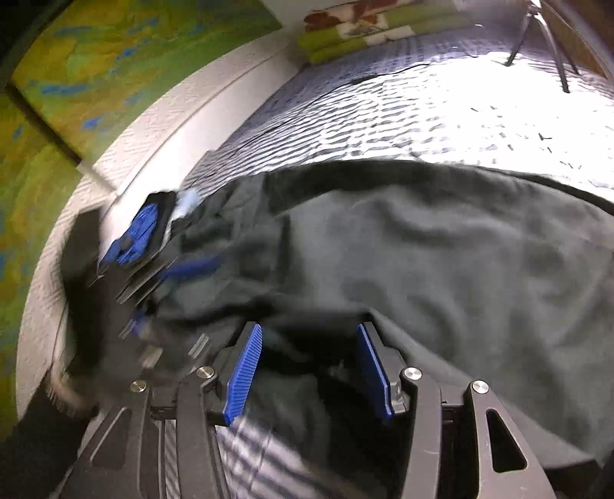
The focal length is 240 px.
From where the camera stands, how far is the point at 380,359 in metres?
0.082

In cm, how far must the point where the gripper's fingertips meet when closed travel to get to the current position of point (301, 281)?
4.8

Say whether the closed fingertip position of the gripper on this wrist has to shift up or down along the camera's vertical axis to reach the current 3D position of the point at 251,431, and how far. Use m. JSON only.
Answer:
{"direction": "down", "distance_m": 0.079}

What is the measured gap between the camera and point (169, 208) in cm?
38.7

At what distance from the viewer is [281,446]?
112mm

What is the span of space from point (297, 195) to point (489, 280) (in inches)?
7.71

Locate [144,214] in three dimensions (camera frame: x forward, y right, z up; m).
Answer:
(0.377, -0.322, 0.094)

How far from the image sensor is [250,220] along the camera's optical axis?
0.863 ft

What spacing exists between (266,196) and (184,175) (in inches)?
31.33

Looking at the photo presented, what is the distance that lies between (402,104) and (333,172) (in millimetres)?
146

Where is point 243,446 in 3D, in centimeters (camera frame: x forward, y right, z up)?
(12.5, -4.6, -12.9)

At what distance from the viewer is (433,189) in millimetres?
149

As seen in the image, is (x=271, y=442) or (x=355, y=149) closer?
(x=271, y=442)

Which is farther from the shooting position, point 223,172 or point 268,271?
point 223,172

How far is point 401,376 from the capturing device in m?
0.071

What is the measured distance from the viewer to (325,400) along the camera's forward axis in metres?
0.118

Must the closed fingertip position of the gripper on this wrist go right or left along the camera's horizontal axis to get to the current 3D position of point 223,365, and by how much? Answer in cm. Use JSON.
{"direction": "left", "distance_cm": 3.3}

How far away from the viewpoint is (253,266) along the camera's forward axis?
20.6 cm

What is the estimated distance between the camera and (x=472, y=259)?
11.2 centimetres

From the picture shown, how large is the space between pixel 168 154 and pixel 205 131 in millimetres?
207

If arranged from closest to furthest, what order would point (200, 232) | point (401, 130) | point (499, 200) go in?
point (499, 200) < point (401, 130) < point (200, 232)

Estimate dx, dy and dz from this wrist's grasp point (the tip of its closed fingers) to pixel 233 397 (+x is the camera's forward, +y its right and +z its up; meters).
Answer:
(-0.063, -0.026, -0.008)

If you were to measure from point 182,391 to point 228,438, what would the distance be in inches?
4.59

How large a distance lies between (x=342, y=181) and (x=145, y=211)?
0.399 metres

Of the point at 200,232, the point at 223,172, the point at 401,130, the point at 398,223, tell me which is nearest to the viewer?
the point at 398,223

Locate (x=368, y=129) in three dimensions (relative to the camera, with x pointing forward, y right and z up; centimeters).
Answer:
(23.8, 7.1, 15.5)

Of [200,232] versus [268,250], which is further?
[200,232]
